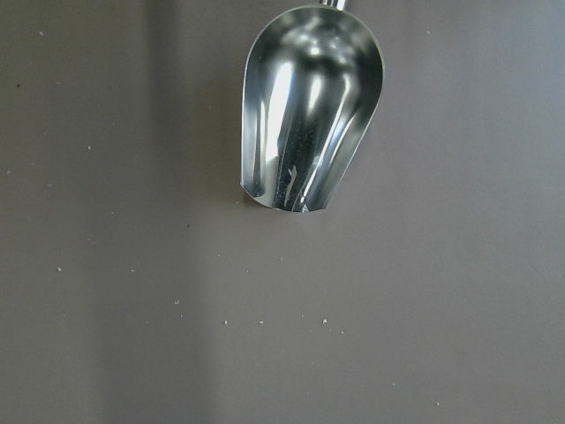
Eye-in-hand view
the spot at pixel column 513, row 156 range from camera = 33.3 centimetres
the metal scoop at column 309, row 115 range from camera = 30.2 centimetres
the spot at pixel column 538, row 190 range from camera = 33.6 centimetres
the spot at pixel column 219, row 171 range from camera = 32.3 centimetres
